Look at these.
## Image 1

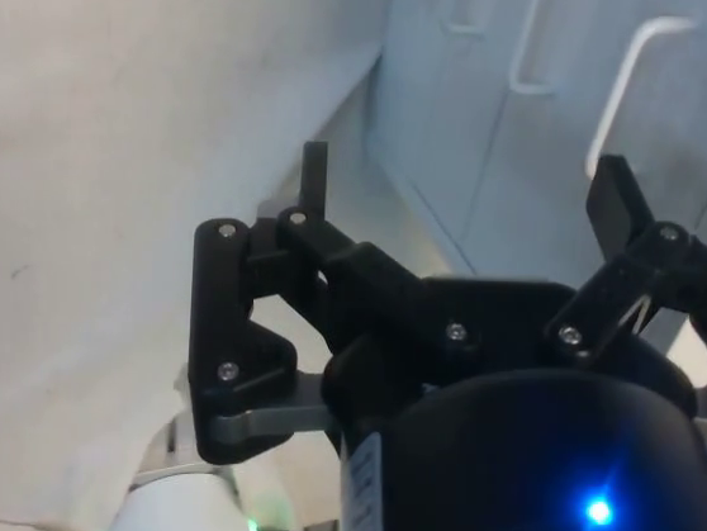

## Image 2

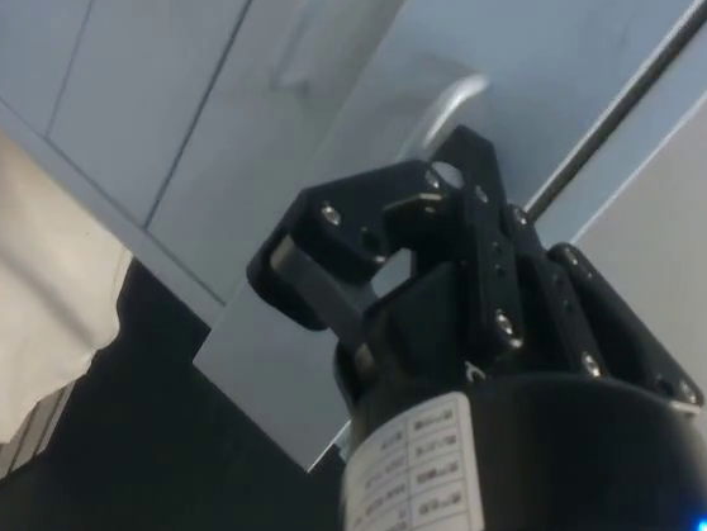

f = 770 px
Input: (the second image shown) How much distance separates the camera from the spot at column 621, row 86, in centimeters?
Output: 24.8 centimetres, roughly.
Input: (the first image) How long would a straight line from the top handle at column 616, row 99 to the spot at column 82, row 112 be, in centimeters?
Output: About 36.8 centimetres.
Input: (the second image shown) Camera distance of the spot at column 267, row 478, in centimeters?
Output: Its depth is about 111.4 centimetres.
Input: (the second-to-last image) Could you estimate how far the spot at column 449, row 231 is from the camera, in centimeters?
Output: Its depth is about 48.9 centimetres.
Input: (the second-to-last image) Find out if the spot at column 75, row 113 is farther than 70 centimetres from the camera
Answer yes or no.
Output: no
